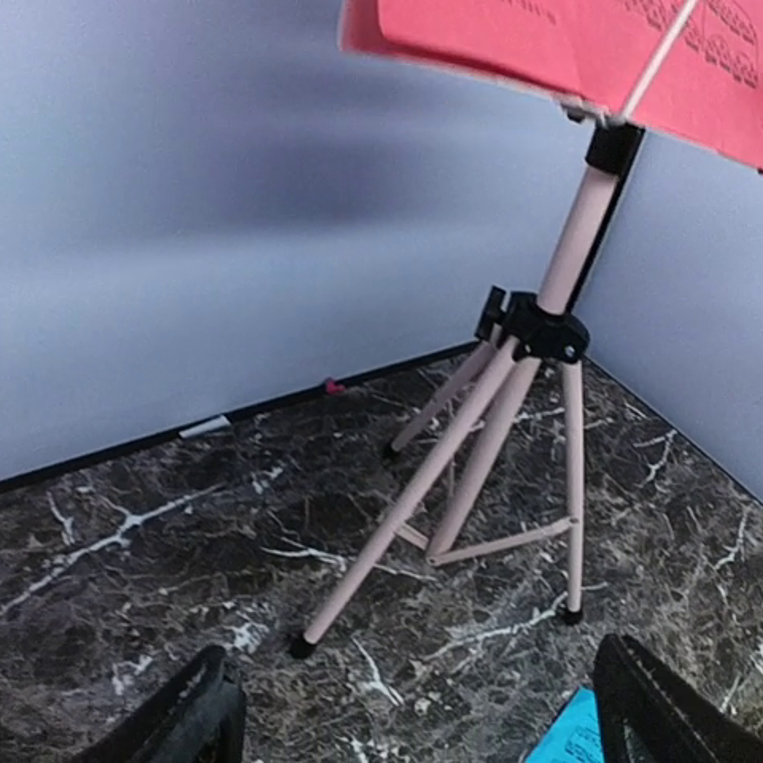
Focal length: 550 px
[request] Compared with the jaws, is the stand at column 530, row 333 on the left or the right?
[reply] right
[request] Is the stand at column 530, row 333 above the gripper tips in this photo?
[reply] yes
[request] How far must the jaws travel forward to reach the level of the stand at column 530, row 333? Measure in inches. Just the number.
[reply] 9.6
